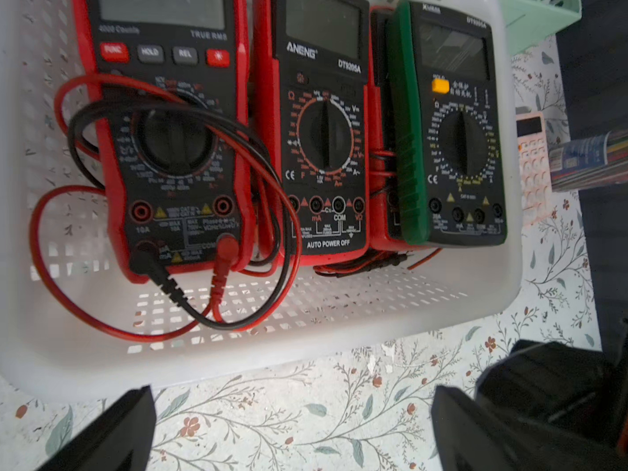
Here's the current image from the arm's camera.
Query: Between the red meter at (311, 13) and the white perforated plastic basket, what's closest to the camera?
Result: white perforated plastic basket
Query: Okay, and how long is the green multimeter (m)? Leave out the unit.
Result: 0.168
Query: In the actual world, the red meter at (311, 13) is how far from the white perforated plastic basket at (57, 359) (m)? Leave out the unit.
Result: 0.230
